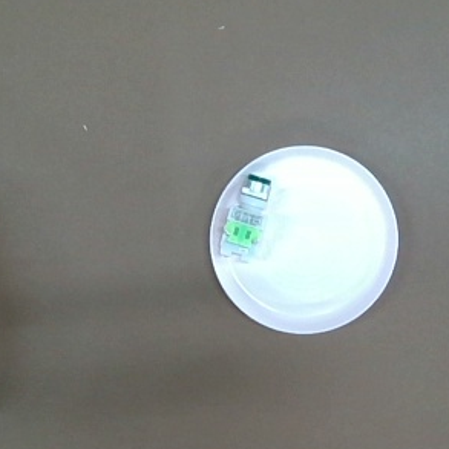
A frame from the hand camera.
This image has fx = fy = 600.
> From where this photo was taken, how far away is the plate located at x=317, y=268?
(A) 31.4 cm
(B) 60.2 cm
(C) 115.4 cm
B
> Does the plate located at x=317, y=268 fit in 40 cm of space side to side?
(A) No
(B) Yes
B
